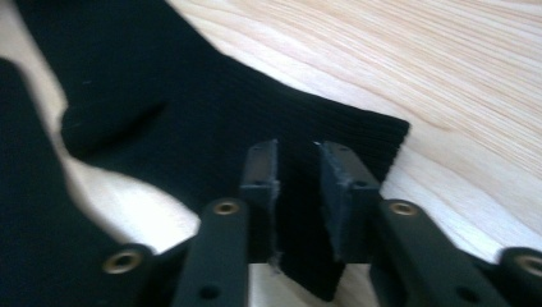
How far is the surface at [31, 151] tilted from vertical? 84°
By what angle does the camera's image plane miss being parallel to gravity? 65°
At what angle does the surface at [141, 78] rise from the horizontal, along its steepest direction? 6°
